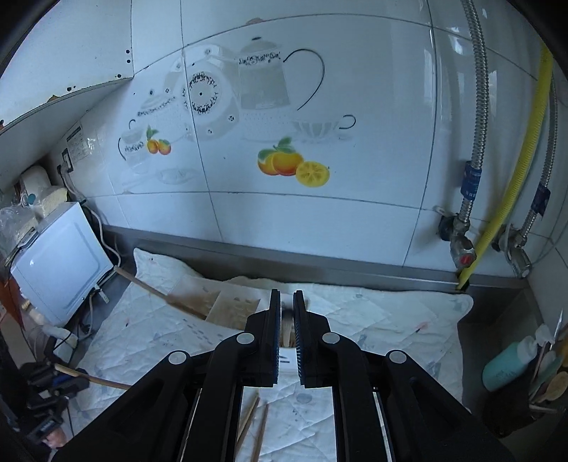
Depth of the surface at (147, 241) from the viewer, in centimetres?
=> ~47.3 centimetres
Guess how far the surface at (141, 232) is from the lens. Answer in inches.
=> ~19.3 inches
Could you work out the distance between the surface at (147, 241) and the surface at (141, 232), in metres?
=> ~0.045 metres
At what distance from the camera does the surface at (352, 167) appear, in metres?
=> ~0.259 metres
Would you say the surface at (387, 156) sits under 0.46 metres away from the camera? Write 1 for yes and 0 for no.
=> 1
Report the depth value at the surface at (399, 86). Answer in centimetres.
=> ~17.5 centimetres
